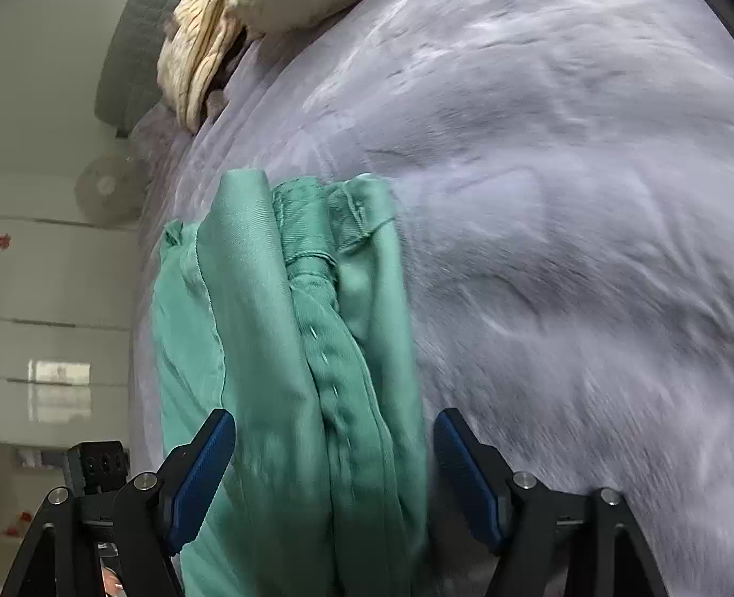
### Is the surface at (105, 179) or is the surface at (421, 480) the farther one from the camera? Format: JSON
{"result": "surface at (105, 179)"}

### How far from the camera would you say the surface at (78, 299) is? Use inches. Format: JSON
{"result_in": 61.4}

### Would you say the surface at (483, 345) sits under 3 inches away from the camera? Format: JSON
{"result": false}

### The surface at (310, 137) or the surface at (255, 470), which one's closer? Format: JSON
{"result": "surface at (255, 470)"}

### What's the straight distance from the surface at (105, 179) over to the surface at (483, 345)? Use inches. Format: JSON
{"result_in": 92.4}

